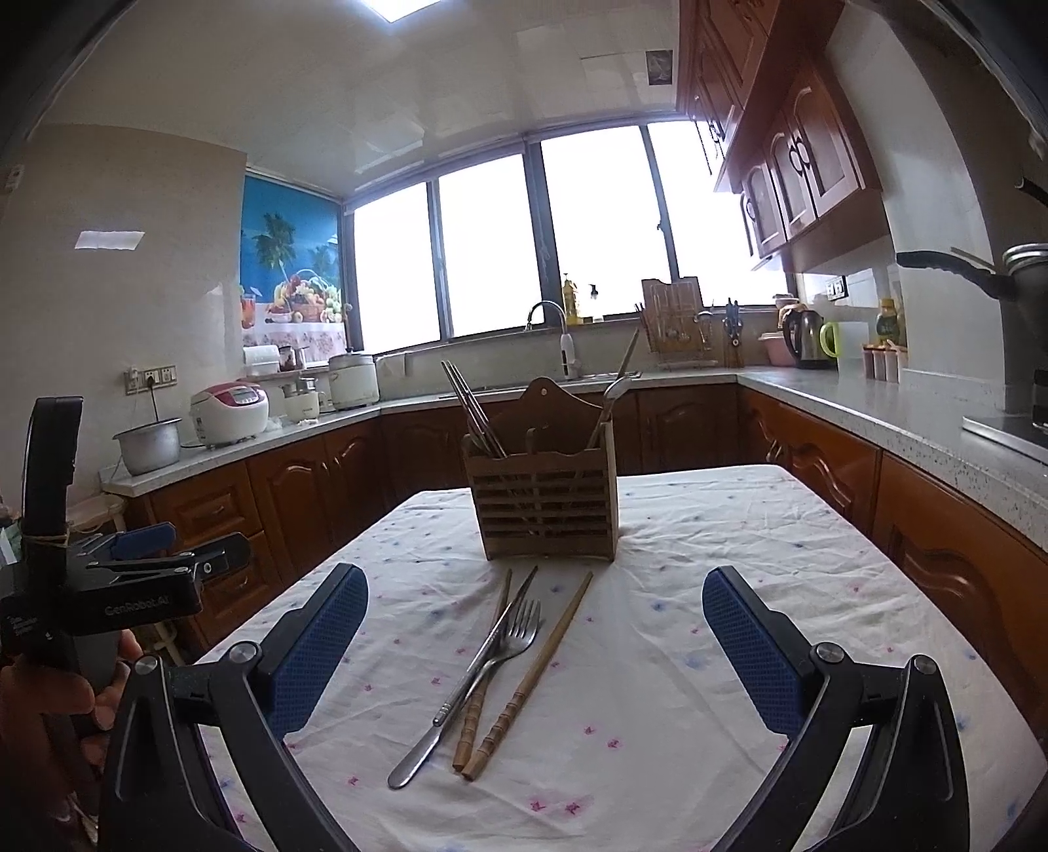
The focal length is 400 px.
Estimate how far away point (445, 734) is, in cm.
19.7
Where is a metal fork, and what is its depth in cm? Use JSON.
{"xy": [522, 631], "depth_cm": 29.5}
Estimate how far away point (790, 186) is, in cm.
91.3
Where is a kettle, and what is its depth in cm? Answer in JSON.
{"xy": [802, 326], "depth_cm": 120.5}
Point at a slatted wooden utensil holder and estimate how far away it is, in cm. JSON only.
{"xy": [543, 501], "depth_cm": 39.9}
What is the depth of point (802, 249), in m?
1.13
